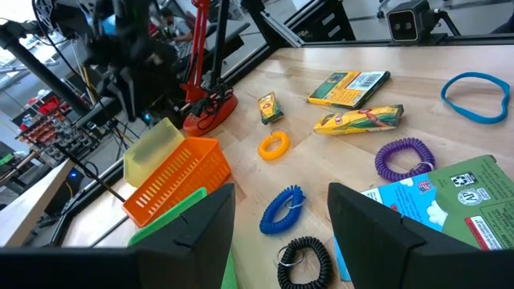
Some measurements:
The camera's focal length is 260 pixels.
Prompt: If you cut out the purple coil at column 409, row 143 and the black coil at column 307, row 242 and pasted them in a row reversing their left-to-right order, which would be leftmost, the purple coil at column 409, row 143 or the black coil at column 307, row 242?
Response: The purple coil.

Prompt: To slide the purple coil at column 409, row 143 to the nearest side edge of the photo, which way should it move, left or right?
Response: Right.

